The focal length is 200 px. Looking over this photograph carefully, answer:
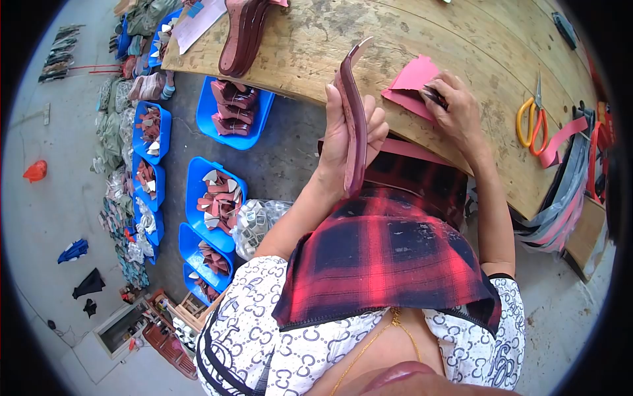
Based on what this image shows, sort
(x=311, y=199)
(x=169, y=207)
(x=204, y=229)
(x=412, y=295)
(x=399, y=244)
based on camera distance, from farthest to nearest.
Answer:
(x=169, y=207)
(x=204, y=229)
(x=311, y=199)
(x=399, y=244)
(x=412, y=295)

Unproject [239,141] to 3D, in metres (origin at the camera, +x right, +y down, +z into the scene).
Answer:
(-0.393, -0.281, 1.015)

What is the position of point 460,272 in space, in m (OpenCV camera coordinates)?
(0.129, 0.068, 0.132)

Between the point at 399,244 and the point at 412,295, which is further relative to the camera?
the point at 399,244

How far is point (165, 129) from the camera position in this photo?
1.213 metres

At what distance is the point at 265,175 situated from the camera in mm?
1197

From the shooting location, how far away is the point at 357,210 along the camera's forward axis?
0.292m

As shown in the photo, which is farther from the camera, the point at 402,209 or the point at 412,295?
the point at 402,209

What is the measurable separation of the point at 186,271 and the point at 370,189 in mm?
2081

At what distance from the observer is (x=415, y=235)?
0.184m

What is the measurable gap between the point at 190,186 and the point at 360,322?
4.714 ft

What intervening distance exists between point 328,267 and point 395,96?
10.41 inches

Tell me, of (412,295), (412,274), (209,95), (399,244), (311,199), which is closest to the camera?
(412,295)

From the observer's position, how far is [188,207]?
4.319ft

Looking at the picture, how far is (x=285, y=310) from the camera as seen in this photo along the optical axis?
0.501 ft

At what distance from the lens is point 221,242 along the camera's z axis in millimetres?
1336

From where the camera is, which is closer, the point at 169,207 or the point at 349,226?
the point at 349,226

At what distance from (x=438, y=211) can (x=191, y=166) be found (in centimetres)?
136.2

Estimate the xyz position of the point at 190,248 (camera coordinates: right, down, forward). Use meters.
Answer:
(-1.111, 0.495, 1.564)

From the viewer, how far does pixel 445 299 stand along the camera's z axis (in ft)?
0.412

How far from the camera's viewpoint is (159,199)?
4.835 ft

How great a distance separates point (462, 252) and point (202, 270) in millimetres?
1981

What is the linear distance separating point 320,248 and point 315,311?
0.232ft
